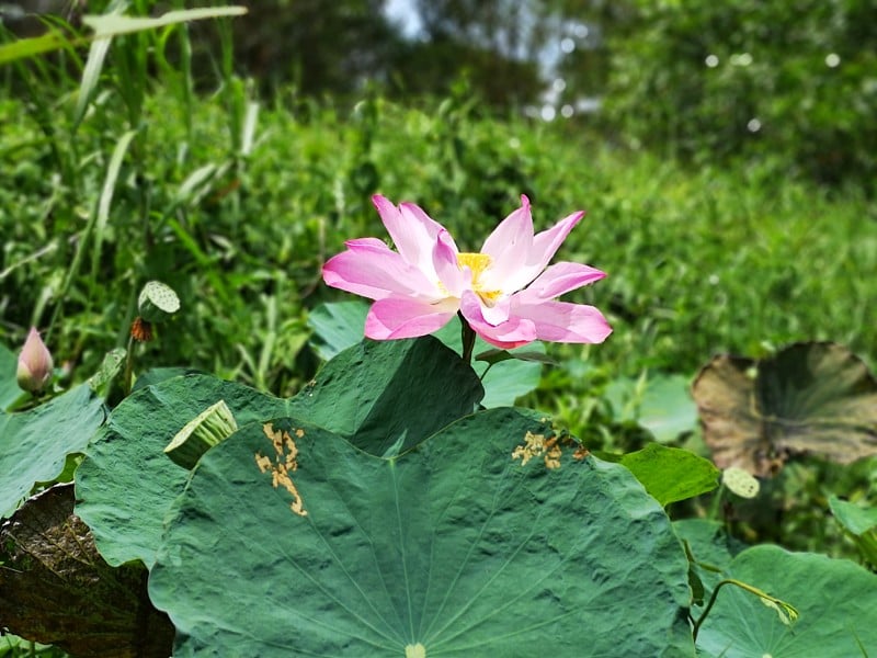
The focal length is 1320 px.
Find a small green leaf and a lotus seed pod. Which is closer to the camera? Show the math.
Small green leaf: at (671, 473), depth ≈ 105.4 cm
Lotus seed pod: at (202, 434), depth ≈ 95.6 cm
Depths: 95.6 < 105.4
Closer: lotus seed pod
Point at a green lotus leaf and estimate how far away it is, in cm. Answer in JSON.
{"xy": [329, 403], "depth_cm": 107.6}
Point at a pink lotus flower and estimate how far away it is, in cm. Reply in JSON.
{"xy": [467, 281], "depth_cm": 101.0}
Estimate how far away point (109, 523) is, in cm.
97.2
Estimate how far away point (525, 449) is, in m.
0.966
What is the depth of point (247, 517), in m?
0.930
